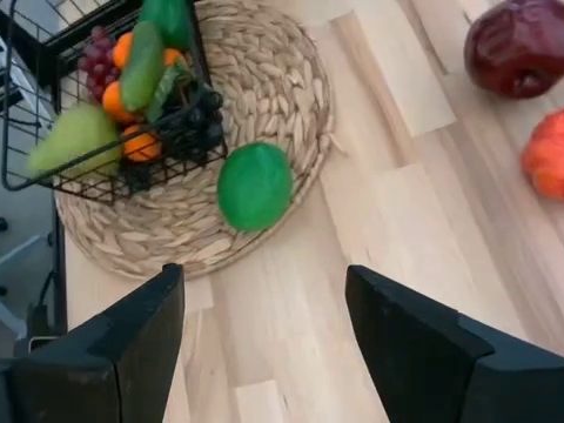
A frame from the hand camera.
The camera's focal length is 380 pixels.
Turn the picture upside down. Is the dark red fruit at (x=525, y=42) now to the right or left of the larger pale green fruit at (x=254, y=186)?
left
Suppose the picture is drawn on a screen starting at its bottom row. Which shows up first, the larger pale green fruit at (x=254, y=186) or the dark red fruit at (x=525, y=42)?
the larger pale green fruit
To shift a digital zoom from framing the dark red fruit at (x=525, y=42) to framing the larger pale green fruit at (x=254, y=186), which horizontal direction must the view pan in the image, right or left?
left
